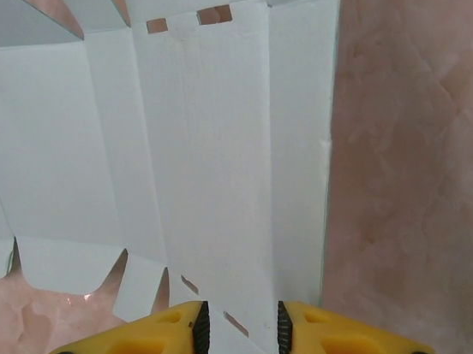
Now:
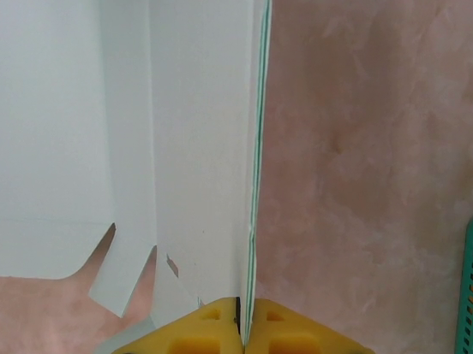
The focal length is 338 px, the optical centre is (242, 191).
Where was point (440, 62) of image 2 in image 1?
[468, 156]
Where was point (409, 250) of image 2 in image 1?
[457, 341]
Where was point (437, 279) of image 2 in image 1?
out of view
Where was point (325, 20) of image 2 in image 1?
[350, 128]
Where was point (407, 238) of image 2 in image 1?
[453, 328]
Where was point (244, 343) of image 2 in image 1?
on the gripper
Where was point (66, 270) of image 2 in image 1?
hidden
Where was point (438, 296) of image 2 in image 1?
out of view
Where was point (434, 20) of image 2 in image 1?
[456, 119]
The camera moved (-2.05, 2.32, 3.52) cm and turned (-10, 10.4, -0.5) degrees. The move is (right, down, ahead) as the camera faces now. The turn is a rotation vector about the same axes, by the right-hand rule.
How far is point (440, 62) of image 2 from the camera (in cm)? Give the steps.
Same point in image 1: (468, 156)
Lens distortion: small
Without the rotation = (468, 156) rotated by (10, -10.4, 0.5) degrees = (394, 103)
Shift in x = 394 − 440 = -46 px
Pixels from centre = 394 − 242 = 152 px
Depth = (focal length × move right − pixels from centre × move ahead) ÷ shift = (338 × (-2.05) − 152 × 3.52) ÷ (-46) = (-692.9 − 535.04) ÷ (-46) = -1227.94 ÷ (-46) = 26.7 cm
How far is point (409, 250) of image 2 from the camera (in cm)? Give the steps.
Same point in image 1: (457, 341)
Lens distortion: small
Without the rotation = (457, 341) rotated by (10, -10.4, 0.5) degrees = (369, 267)
Shift in x = 369 − 409 = -40 px
Pixels from centre = 369 − 242 = 127 px
Depth = (focal length × move right − pixels from centre × move ahead) ÷ shift = (338 × (-2.05) − 127 × 3.52) ÷ (-40) = (-692.9 − 447.04) ÷ (-40) = -1139.94 ÷ (-40) = 28.5 cm
